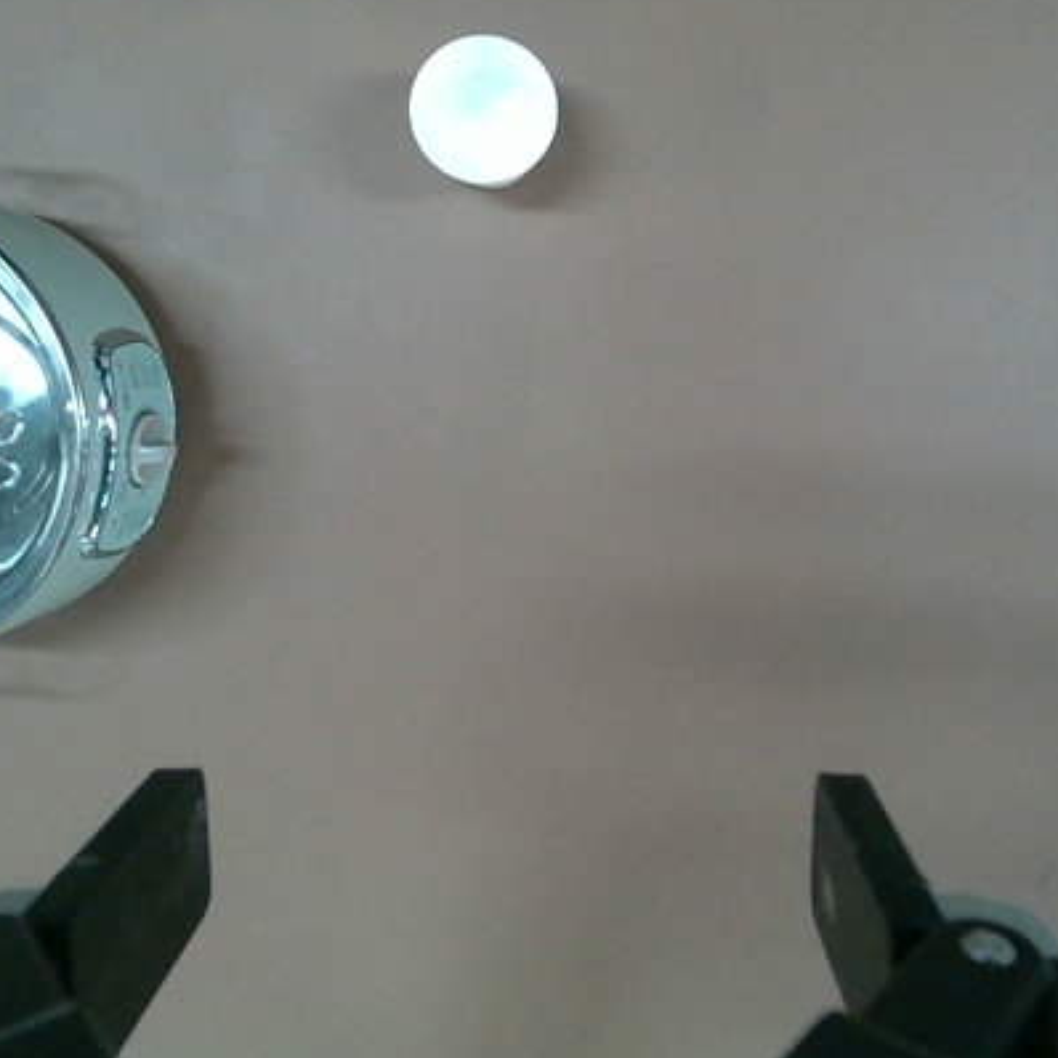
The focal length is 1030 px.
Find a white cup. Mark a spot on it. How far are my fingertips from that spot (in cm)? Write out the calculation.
Where the fingertips would meet: at (510, 829), depth ≈ 16.4 cm
White cup: at (487, 107), depth ≈ 54.5 cm
Forward = object depth - fingertip depth = 54.5 - 16.4 = 38.1 cm
Right of the fingertips ≈ -3.6 cm
Down from the fingertips ≈ -23.8 cm
Straight-line distance = √(forward² + right² + down²) = √(38.1² + (-3.6)² + (-23.8)²) = 45.1 cm
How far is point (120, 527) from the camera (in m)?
0.549
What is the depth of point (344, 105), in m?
0.618
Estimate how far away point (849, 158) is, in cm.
63.0
